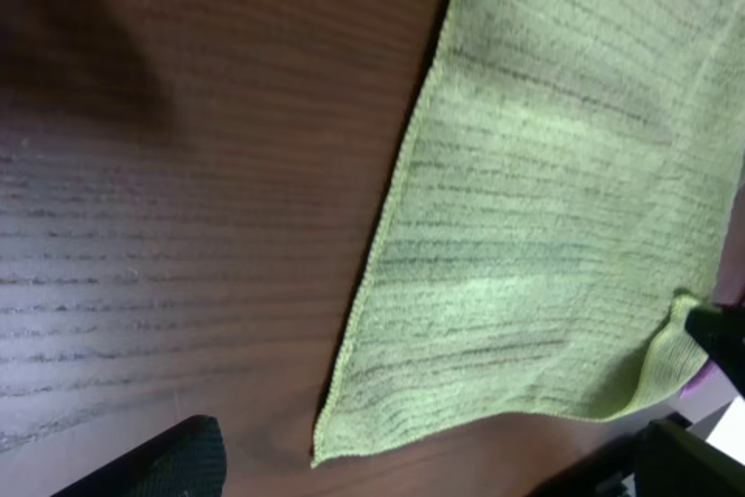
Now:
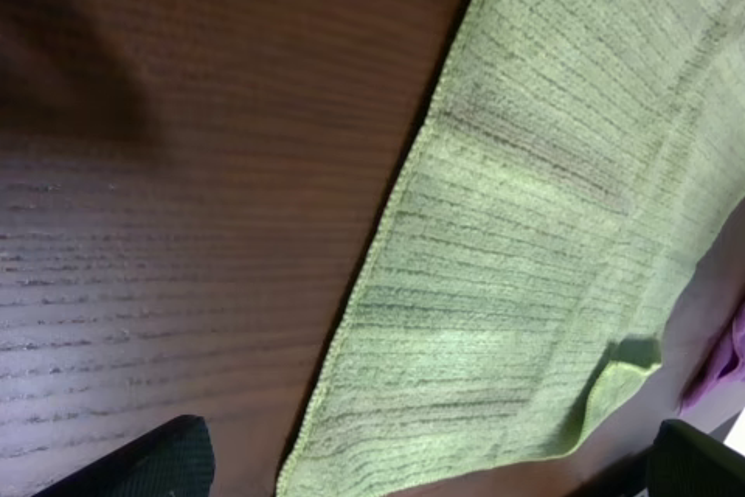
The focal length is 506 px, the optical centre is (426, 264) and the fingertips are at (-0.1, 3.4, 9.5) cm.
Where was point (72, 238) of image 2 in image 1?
[81, 167]
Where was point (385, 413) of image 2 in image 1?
[416, 363]
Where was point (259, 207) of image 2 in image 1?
[278, 148]
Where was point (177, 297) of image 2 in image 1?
[190, 239]
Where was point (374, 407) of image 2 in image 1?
[404, 359]
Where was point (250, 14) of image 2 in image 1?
out of view
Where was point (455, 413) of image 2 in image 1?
[487, 358]
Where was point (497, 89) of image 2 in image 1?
[513, 17]
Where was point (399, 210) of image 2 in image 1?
[413, 161]
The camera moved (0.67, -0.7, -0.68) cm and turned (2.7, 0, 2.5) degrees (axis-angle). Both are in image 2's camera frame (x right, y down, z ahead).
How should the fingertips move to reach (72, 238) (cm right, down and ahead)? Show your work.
Match in image 1: (81, 167)
Lens distortion: small
Without the rotation = (81, 167) rotated by (-2.7, 0, -2.5) degrees = (80, 206)
Disparity in y = 206 - 238 = -32 px
Pixels from centre = 206 - 264 = -58 px
Depth = (focal length * move down - pixels from centre * move ahead) / disparity = (506 * (-0.7) - (-58) * (-0.68)) / (-32) = (-354.2 - 39.44) / (-32) = -393.64 / (-32) = 12.3 cm
Right of the camera = (x - centre x) * depth / focal length = (72 - 426) * 12.3 / 506 = -8.6 cm
Down from the camera = (y - centre y) * depth / focal length = (238 - 264) * 12.3 / 506 = -0.6 cm
Offset = (right, down, depth) - fingertips = (-8.6, -0.6, 12.3) - (-0.1, 3.4, 9.5) = (-8.5, -4.0, 2.8) cm
Between the fingers? no
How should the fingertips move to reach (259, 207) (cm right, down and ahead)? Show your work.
Match in image 1: (278, 148)
Lens distortion: small
Without the rotation = (278, 148) rotated by (-2.7, 0, -2.5) degrees = (275, 179)
Disparity in y = 179 - 207 = -28 px
Pixels from centre = 179 - 264 = -85 px
Depth = (focal length * move down - pixels from centre * move ahead) / disparity = (506 * (-0.7) - (-85) * (-0.68)) / (-28) = (-354.2 - 57.8) / (-28) = -412 / (-28) = 14.7 cm
Right of the camera = (x - centre x) * depth / focal length = (259 - 426) * 14.7 / 506 = -4.9 cm
Down from the camera = (y - centre y) * depth / focal length = (207 - 264) * 14.7 / 506 = -1.7 cm
Offset = (right, down, depth) - fingertips = (-4.9, -1.7, 14.7) - (-0.1, 3.4, 9.5) = (-4.8, -5.1, 5.2) cm
Between the fingers? no
